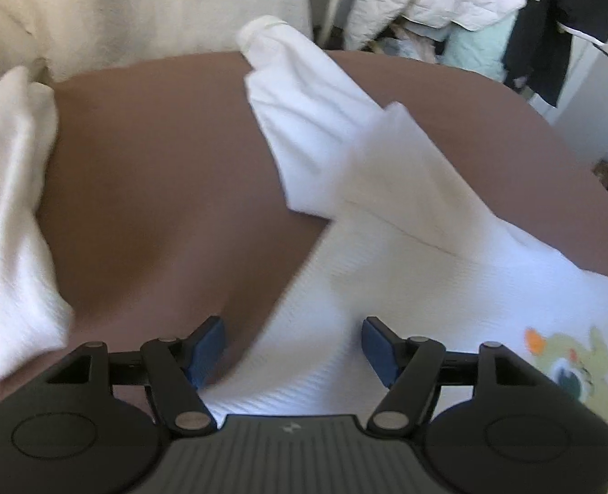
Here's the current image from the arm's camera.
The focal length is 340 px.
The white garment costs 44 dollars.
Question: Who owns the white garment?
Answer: Can't tell from the photo

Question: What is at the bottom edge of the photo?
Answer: A black robot gripper

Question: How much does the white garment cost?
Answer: 44 dollars

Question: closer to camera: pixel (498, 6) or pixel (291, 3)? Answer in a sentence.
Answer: It's pixel (291, 3).

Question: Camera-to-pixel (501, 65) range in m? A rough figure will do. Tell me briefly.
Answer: Maybe 0.89 meters.

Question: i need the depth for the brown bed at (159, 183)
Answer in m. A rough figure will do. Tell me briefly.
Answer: 0.20 meters or so.

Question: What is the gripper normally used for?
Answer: Grasping and moving objects

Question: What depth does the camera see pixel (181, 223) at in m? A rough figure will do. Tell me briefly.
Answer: Depth: 0.19 meters.

